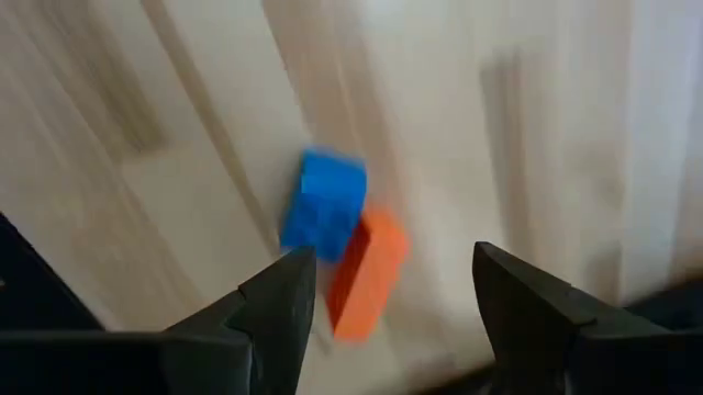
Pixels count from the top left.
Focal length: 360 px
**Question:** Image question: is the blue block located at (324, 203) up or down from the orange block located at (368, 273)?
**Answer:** up

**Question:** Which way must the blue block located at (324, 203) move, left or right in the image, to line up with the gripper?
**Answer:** right

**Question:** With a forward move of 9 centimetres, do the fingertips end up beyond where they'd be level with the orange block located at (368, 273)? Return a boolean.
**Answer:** true

